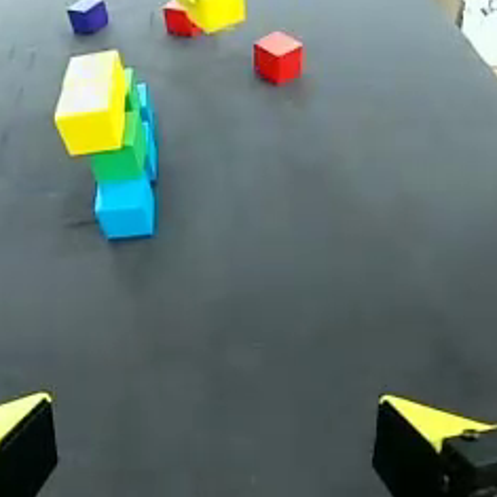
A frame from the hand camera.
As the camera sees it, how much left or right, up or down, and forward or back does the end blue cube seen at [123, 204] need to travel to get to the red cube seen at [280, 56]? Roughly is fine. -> 11 cm to the right, then 13 cm up, then 7 cm forward
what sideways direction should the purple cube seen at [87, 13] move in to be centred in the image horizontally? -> Right
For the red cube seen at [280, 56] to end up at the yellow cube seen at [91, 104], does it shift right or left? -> Left
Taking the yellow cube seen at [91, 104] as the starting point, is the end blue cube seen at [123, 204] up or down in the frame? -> Down
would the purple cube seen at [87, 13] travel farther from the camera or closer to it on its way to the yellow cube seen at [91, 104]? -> Closer
